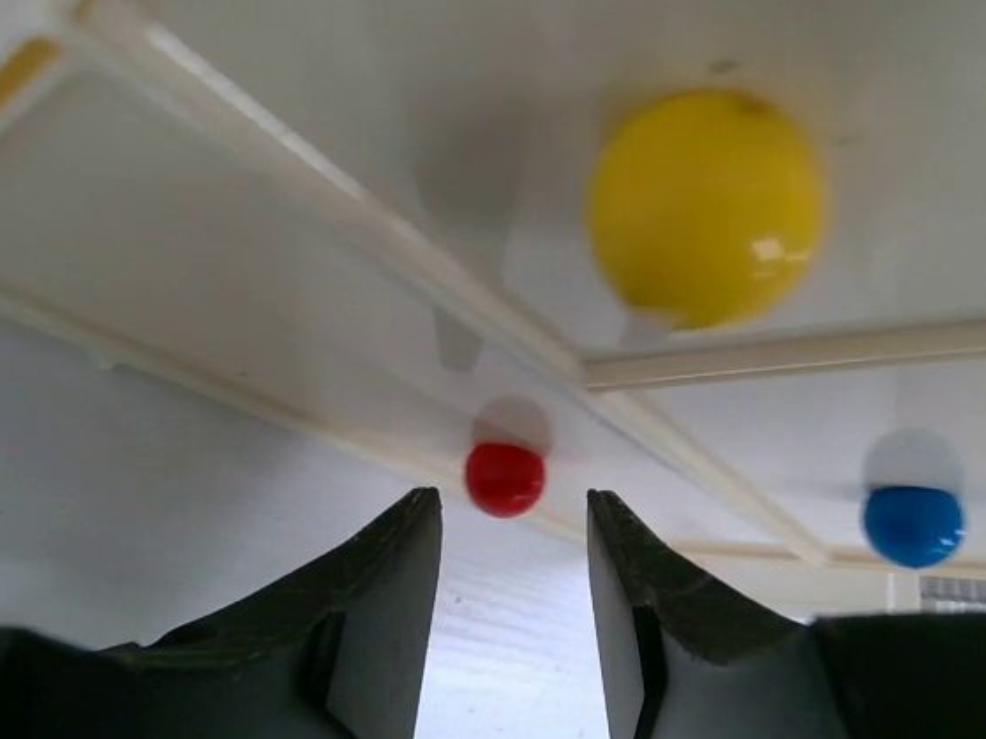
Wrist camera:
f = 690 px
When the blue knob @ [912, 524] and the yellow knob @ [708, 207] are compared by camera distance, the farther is the blue knob.
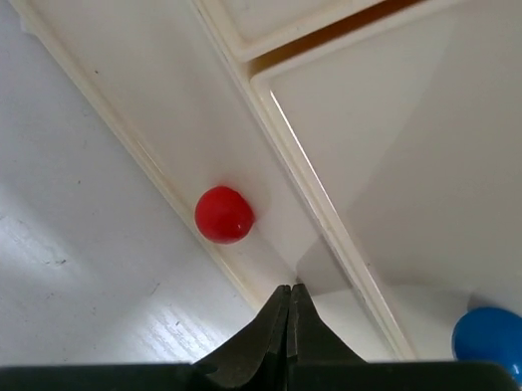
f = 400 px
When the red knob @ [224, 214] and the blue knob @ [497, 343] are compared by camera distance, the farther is the red knob.
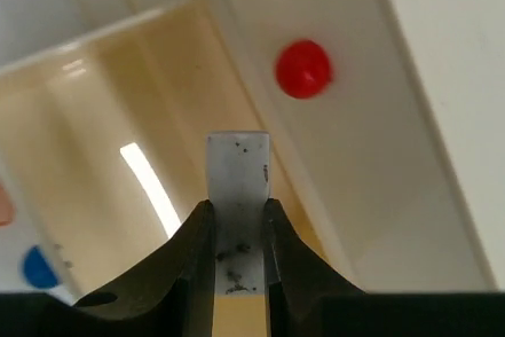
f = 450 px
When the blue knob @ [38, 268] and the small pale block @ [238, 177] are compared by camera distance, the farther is the blue knob.
